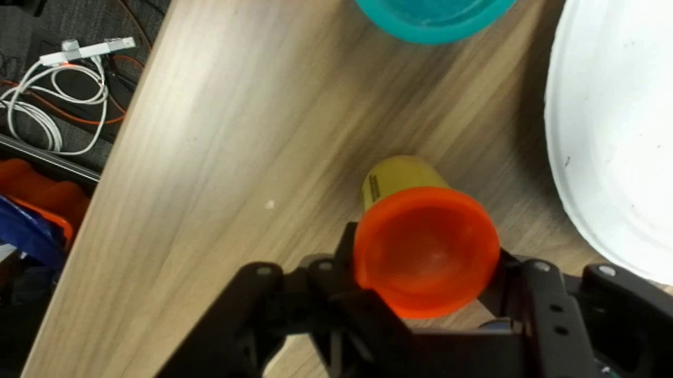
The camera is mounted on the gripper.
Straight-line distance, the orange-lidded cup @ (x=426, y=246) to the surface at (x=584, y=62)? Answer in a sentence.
The distance of the orange-lidded cup @ (x=426, y=246) from the surface at (x=584, y=62) is about 8.8 cm.
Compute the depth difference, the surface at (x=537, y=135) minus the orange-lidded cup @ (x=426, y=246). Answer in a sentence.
The extra depth of the surface at (x=537, y=135) over the orange-lidded cup @ (x=426, y=246) is 3.5 cm.
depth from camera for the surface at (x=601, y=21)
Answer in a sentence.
The surface at (x=601, y=21) is at a depth of 13.4 cm.
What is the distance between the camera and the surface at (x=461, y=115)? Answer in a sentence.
The surface at (x=461, y=115) lies at roughly 17.1 cm from the camera.
